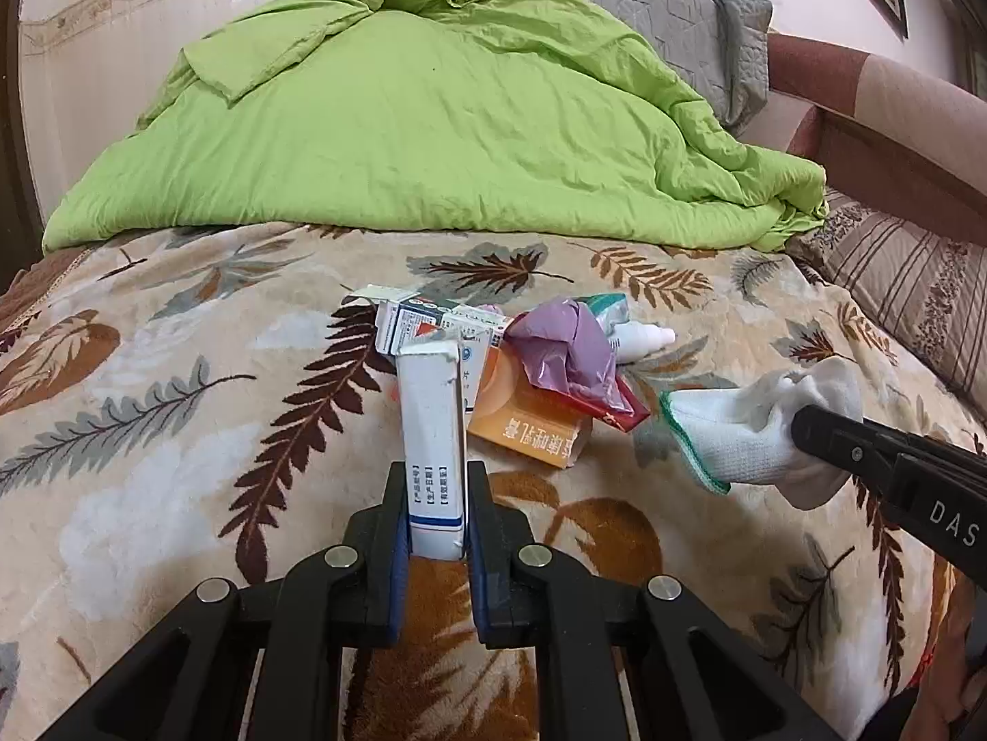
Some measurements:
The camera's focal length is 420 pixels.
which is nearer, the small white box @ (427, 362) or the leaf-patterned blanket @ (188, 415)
The small white box.

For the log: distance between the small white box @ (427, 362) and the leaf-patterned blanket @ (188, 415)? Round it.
19 cm.

